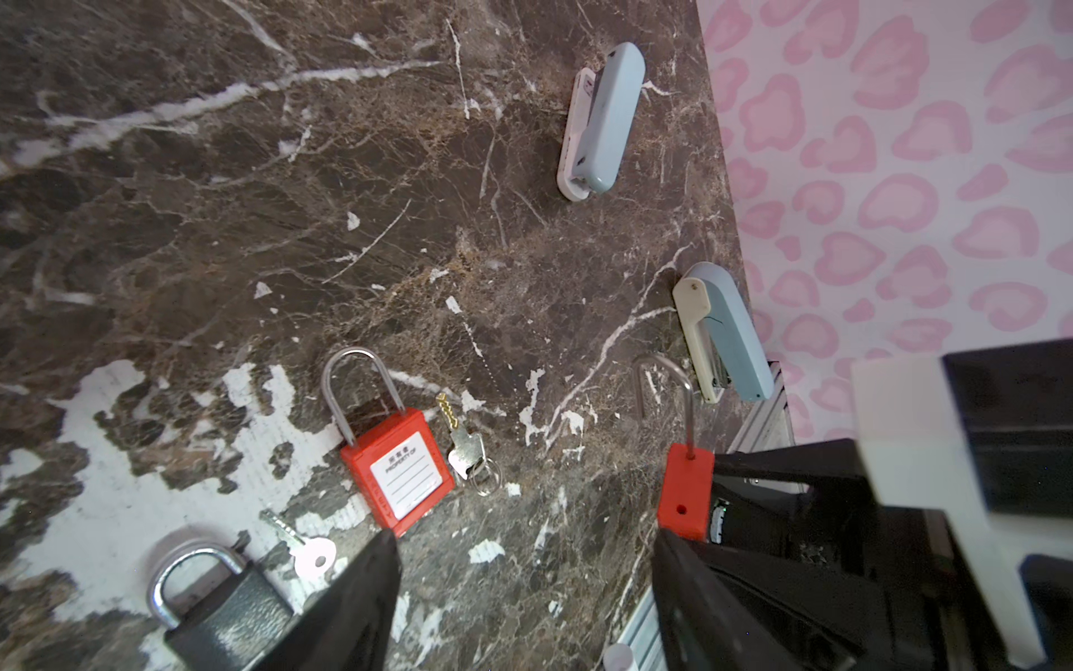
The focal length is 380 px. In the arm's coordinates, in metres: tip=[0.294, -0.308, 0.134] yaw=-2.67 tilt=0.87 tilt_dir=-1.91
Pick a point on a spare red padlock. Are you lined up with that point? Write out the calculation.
Spare red padlock: at (400, 476)
Where the gripper would land if it went straight down: (368, 470)
Error right in the picture ≈ 0.016 m
Error up in the picture ≈ -0.005 m
Picture right, in the arm's axes = (cos(yaw), sin(yaw)) = (cos(-2.67), sin(-2.67)) = (-0.891, -0.454)
Picture up, in the arm's axes = (-sin(yaw), cos(yaw)) = (0.454, -0.891)
Move = error right · picture right + error up · picture up = 0.016 · (-0.891, -0.454) + (-0.005) · (0.454, -0.891) = (-0.017, -0.003) m
Target = tip + move = (0.294, -0.308) + (-0.017, -0.003) = (0.277, -0.311) m
Distance to move = √((-0.017)² + (-0.003)²) = 0.017 m
Lined up (within 0.02 m)? 0.017 < 0.02, so yes
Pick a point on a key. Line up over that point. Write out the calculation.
Key: at (464, 448)
Where the gripper would land if it went straight down: (368, 470)
Error right in the picture ≈ 0.063 m
Error up in the picture ≈ 0.000 m
Picture right, in the arm's axes = (cos(yaw), sin(yaw)) = (cos(-2.67), sin(-2.67)) = (-0.891, -0.454)
Picture up, in the arm's axes = (-sin(yaw), cos(yaw)) = (0.454, -0.891)
Move = error right · picture right + error up · picture up = 0.063 · (-0.891, -0.454) + 0.000 · (0.454, -0.891) = (-0.056, -0.029) m
Target = tip + move = (0.294, -0.308) + (-0.056, -0.029) = (0.238, -0.337) m
Distance to move = √((-0.056)² + (-0.029)²) = 0.063 m
Lined up to begin with (within 0.02 m)? 0.063 ≥ 0.02, so no
